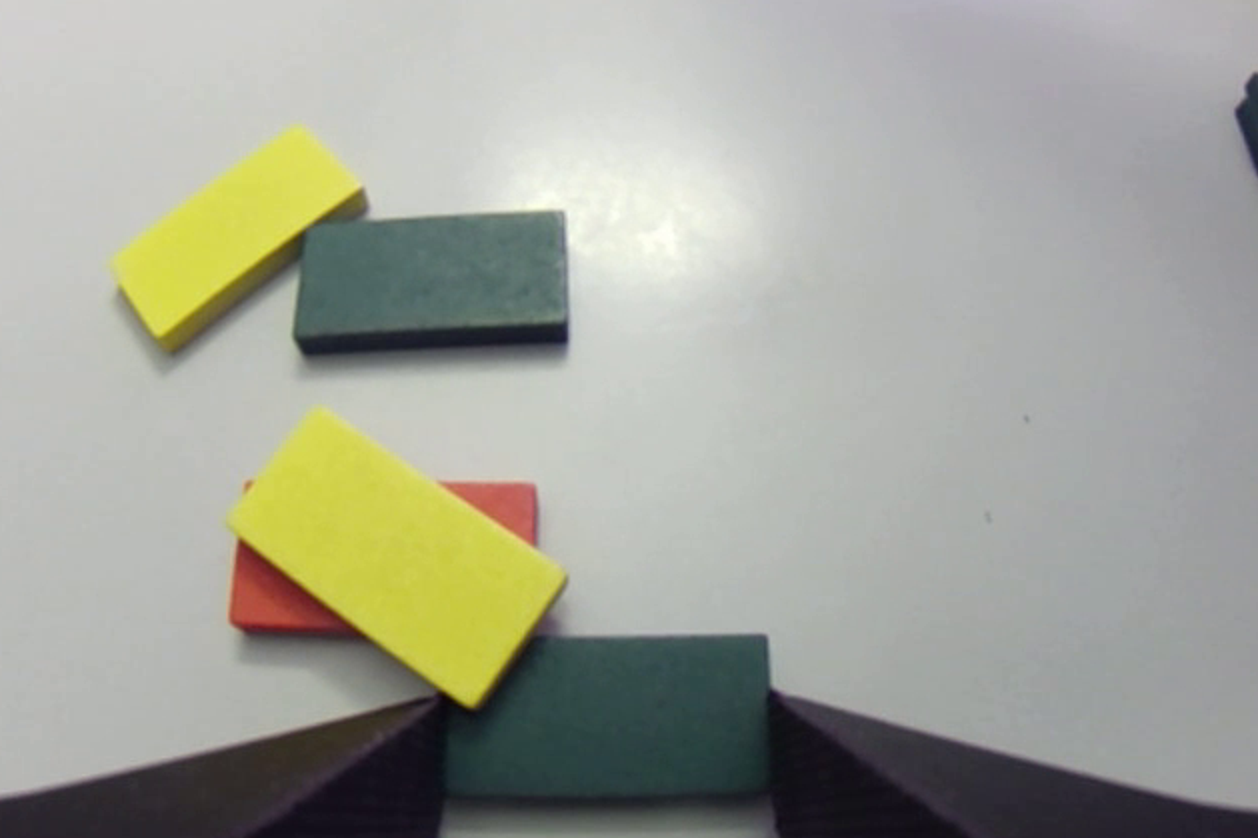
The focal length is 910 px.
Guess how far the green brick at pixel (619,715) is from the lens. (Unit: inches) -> 4.9 inches
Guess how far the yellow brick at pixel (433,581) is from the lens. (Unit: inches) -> 4.4 inches
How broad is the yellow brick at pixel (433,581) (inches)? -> 0.8 inches
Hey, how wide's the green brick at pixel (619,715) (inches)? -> 0.9 inches
